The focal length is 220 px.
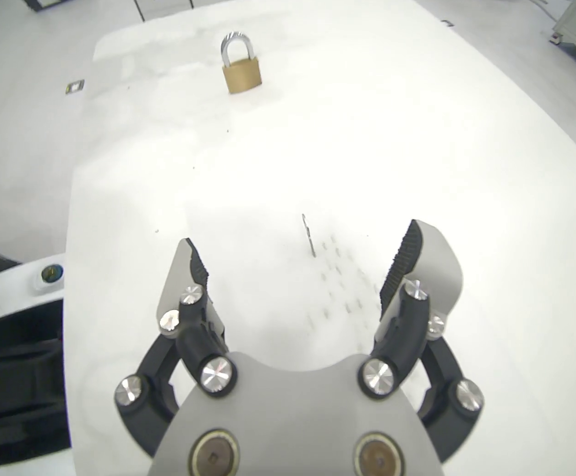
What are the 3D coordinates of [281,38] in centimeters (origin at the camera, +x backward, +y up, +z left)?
(-32.1, 31.9, 1.0)

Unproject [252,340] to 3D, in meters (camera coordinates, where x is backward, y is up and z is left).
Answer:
(-0.165, -0.076, 0.025)

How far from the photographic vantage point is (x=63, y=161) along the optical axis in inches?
47.31

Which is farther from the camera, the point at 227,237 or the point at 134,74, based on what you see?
the point at 134,74

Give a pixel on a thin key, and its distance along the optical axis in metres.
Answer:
[308,233], 0.194 metres

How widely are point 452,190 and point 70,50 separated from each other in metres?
3.009

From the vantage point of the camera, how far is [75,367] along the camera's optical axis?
6.38 inches

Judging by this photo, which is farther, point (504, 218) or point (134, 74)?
point (134, 74)

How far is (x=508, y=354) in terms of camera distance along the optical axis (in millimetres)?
154

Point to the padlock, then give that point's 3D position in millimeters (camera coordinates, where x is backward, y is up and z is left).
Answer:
(240,71), at (-253, 205, 57)

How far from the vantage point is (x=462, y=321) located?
16.4cm

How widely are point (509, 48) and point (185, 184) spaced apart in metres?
2.812

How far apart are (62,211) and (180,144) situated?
135.3cm

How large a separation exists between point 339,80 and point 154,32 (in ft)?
1.201

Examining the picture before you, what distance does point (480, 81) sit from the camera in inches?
10.72

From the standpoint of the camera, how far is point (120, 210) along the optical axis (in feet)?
0.704

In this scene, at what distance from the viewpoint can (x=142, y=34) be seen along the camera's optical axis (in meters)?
0.356

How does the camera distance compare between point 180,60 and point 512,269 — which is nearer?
point 512,269

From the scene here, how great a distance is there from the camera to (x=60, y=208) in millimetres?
1085
